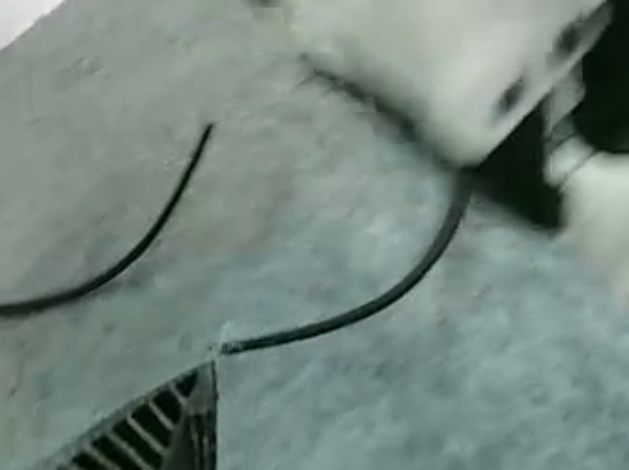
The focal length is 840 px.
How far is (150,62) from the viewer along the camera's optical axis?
37.5cm

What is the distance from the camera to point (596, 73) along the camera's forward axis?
150mm

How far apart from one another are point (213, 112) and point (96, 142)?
2.29 inches

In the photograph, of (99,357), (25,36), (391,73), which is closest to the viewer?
(391,73)

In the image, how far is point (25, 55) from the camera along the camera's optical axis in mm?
425

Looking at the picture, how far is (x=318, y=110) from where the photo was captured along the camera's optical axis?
1.018 ft

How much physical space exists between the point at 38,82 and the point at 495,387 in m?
0.280

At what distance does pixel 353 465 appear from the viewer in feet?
0.745

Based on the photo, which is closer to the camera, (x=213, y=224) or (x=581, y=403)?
(x=581, y=403)

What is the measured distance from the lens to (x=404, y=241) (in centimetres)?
26.1

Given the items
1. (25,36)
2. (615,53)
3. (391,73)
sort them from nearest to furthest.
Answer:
(391,73), (615,53), (25,36)

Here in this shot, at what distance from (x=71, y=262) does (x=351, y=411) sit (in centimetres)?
14.0

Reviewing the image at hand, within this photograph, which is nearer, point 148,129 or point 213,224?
point 213,224

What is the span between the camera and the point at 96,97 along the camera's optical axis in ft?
1.236

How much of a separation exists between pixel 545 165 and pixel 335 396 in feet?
0.406

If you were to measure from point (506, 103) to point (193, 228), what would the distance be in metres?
0.205

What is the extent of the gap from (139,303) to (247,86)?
0.328ft

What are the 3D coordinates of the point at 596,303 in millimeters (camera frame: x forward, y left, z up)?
(226, -73, -18)

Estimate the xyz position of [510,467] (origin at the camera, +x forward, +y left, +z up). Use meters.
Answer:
(0.211, -0.048, -0.057)

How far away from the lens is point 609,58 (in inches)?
5.73

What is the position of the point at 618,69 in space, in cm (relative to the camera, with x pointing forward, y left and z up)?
(14.7, -5.1, 2.8)

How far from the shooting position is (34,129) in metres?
0.383

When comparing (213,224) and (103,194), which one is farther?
(103,194)
